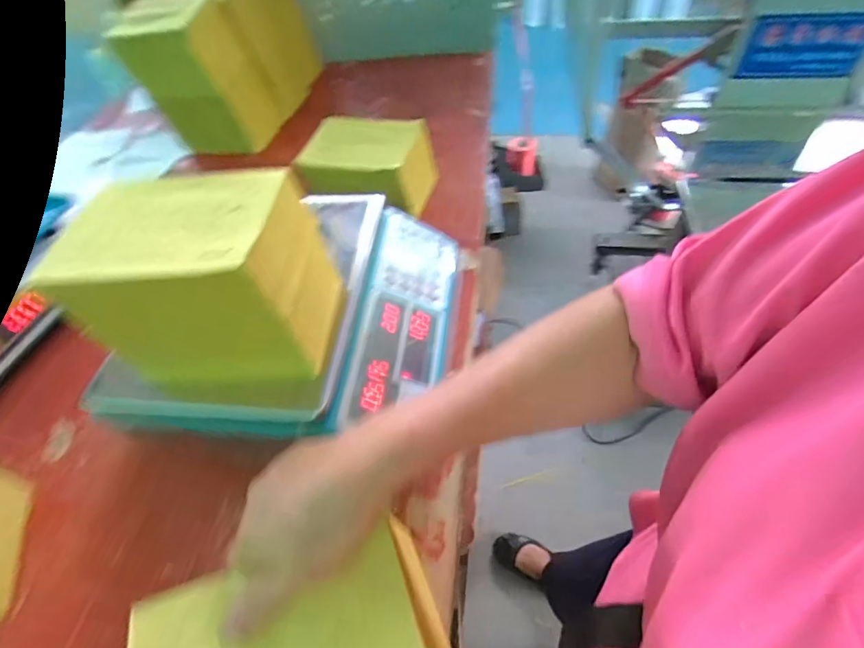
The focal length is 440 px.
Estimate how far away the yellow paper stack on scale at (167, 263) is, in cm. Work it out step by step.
Endpoints: (28, 283), (342, 283)
Physical span ≈ 26.7 cm
Apparent span = 342 - 28 = 314 px
Depth = focal length * physical span / apparent span = 440 * 26.7 / 314 = 37.4 cm
